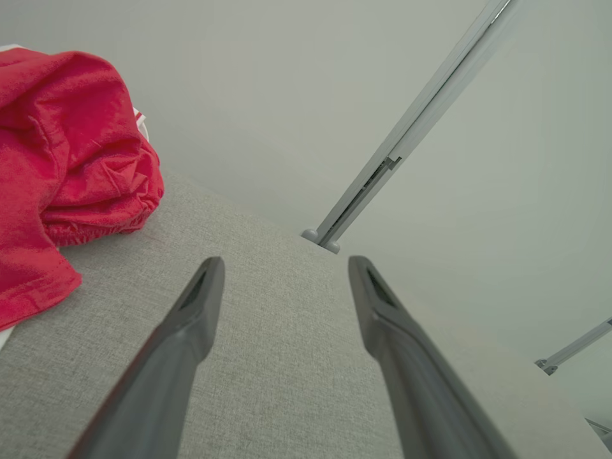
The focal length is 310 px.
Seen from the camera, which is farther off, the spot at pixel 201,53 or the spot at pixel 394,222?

That would be the spot at pixel 394,222.

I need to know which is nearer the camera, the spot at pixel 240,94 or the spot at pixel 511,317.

The spot at pixel 240,94 is nearer the lens.

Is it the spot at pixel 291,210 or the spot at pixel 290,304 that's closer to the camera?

The spot at pixel 290,304 sits closer.

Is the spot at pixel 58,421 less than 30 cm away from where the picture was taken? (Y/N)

Y

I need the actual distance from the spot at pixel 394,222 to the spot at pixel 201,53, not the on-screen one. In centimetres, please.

Approximately 59.1 cm.

